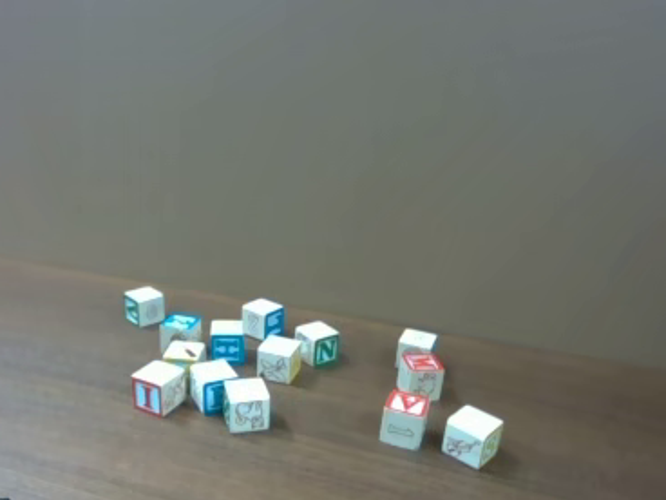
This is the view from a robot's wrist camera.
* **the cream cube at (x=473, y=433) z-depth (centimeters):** 41
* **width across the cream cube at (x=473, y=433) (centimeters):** 4
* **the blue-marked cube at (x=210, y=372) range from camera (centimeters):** 47
